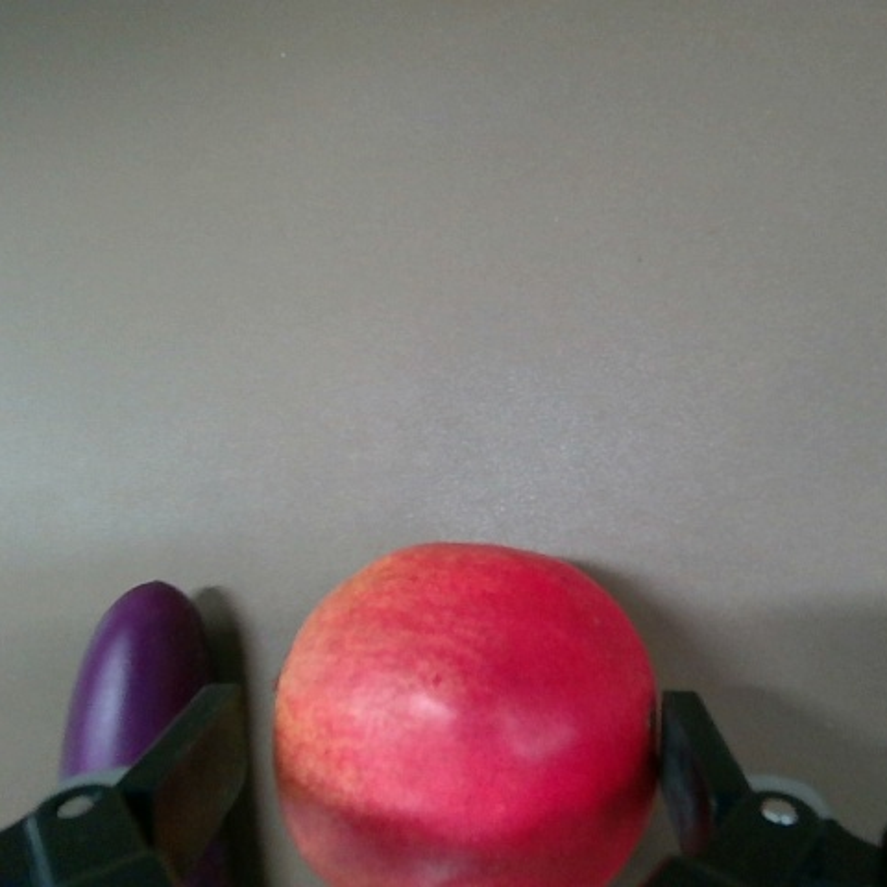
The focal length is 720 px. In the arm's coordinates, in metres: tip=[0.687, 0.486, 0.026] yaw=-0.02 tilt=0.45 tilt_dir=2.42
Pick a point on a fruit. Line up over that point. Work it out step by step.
Fruit: at (466, 712)
Going straight down, the gripper lands at: (458, 706)
Error right in the image ≈ 0.019 m
Error up in the image ≈ 0.007 m
Image right, in the arm's axes = (cos(yaw), sin(yaw)) = (cos(-0.02), sin(-0.02)) = (1.000, -0.020)
Image up, in the arm's axes = (-sin(yaw), cos(yaw)) = (0.020, 1.000)
Move = error right × image right + error up × image up = 0.019 × (1.000, -0.020) + 0.007 × (0.020, 1.000) = (0.019, 0.007) m
Goal = tip + move = (0.687, 0.486) + (0.019, 0.007) = (0.706, 0.493) m
Length of the move = √(0.019² + 0.007²) = 0.02025 m
Lined up before the move (within 0.02 m)? 0.02025 ≥ 0.02, so no
